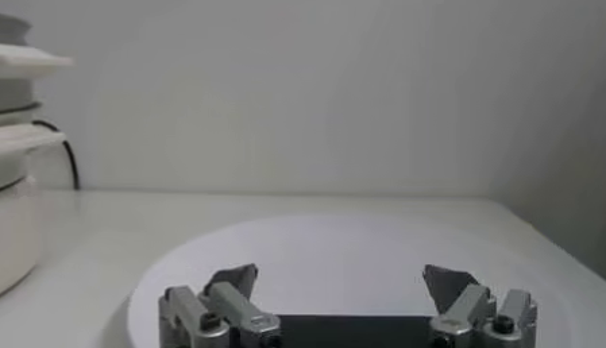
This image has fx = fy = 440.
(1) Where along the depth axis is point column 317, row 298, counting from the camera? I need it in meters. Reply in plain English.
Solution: The range from the camera to point column 317, row 298 is 0.375 m.
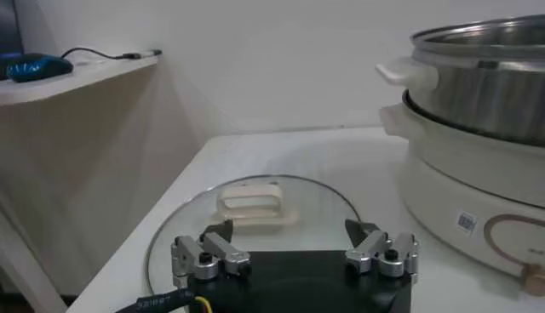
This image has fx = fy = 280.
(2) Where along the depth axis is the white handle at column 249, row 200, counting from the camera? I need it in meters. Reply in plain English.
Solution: The range from the camera to the white handle at column 249, row 200 is 0.360 m.
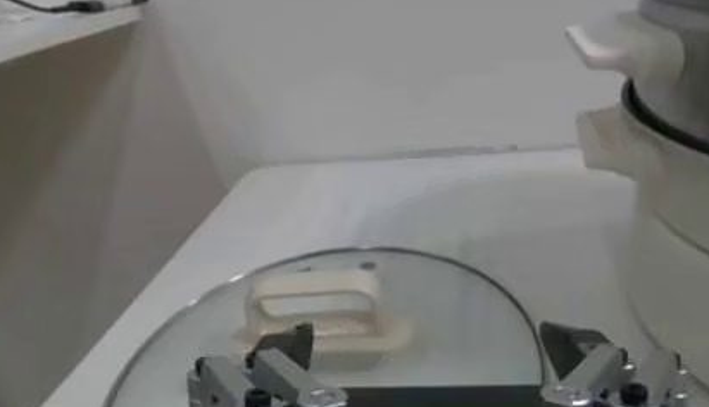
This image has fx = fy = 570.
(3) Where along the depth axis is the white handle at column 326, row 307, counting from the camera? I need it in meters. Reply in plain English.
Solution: The range from the camera to the white handle at column 326, row 307 is 0.361 m.
